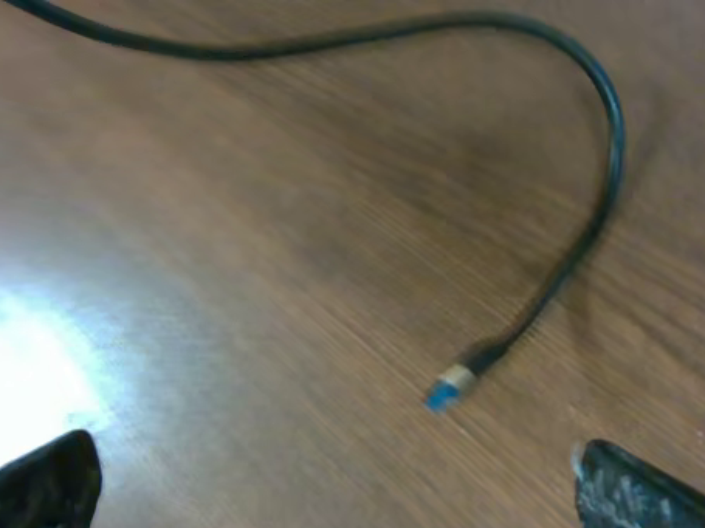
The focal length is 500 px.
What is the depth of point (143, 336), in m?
0.243
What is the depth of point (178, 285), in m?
0.248
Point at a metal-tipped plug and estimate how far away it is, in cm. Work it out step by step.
Position in the image: (451, 386)
Edges: (429, 409), (469, 369)
Span in pixels = sqrt((469 - 429)**2 + (409 - 369)**2) = 57 px
Actual span ~ 2.2 cm
Depth = focal length * actual span / span in pixels = 500 * 2.2 / 57 = 19.3 cm
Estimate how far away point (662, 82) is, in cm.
22.5
